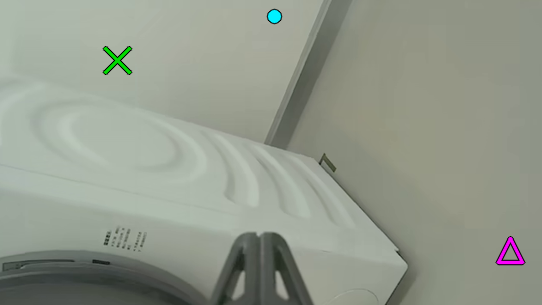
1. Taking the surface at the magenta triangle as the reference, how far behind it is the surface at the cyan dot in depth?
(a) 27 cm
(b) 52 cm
b
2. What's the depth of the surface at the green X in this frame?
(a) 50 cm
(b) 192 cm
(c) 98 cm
c
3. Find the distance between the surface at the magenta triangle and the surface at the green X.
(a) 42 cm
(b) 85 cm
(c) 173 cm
b
